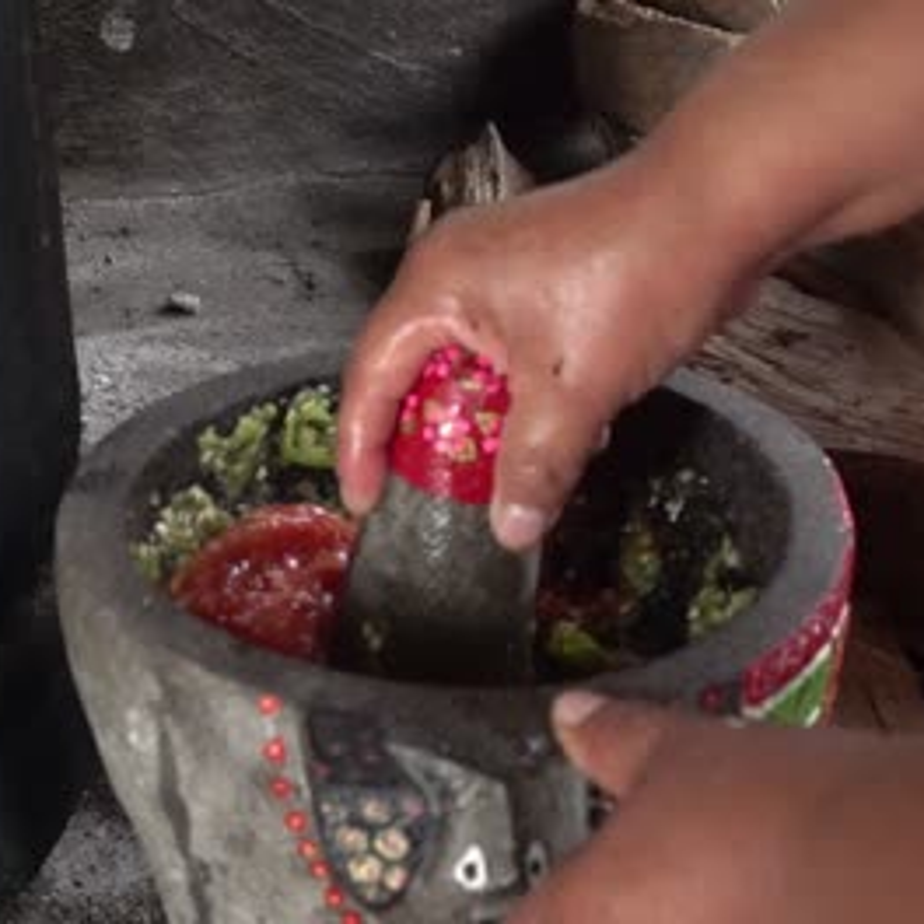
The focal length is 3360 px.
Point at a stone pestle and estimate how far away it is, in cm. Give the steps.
Pixel: (442, 544)
Endpoints: (432, 680), (453, 348)
Size in the image = √((453 - 432)² + (680 - 348)²) = 333 px
True size ≈ 12.2 cm
Distance = focal length × true size / size in the image = 3360 × 12.2 / 333 = 123.1 cm
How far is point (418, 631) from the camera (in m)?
1.25
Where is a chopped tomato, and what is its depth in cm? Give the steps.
Pixel: (271, 579)
Endpoints: (180, 603), (344, 558)
Size in the image = √((344 - 180)² + (603 - 558)²) = 170 px
True size ≈ 6.6 cm
Distance = focal length × true size / size in the image = 3360 × 6.6 / 170 = 130.4 cm
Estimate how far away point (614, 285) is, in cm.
119.4
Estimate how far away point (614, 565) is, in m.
1.38
